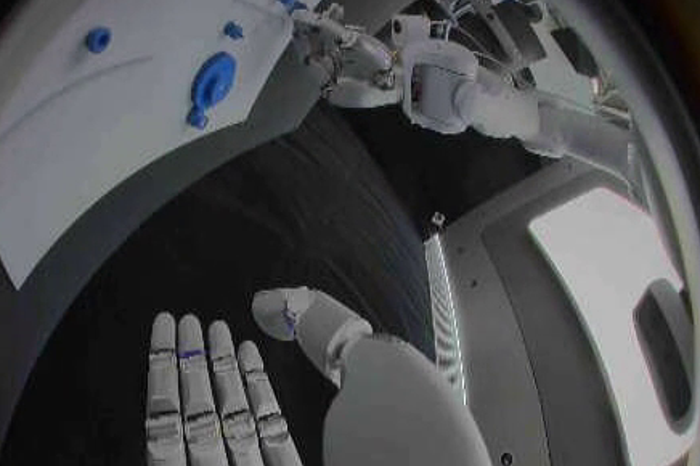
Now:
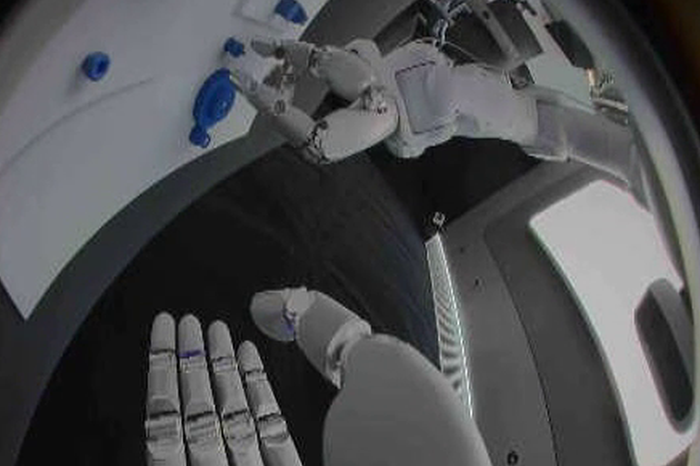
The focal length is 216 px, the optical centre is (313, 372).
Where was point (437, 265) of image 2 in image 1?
[435, 266]
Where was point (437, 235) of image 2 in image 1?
[436, 235]
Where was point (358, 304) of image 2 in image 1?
[358, 303]
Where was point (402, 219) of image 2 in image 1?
[401, 218]
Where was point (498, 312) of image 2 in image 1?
[496, 314]
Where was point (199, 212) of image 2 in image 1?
[197, 203]
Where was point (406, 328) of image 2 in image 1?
[405, 328]
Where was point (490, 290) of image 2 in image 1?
[488, 291]
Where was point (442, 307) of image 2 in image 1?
[439, 308]
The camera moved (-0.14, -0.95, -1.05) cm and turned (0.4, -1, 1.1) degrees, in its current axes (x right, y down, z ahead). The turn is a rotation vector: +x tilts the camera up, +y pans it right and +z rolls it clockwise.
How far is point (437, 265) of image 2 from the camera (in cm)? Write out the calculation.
Same point in image 1: (435, 266)
Lens distortion: too large to triangulate
Estimated depth ≈ 212.7 cm
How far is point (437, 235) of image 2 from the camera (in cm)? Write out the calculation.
Same point in image 1: (436, 235)
Lens distortion: too large to triangulate
Estimated depth ≈ 238.7 cm
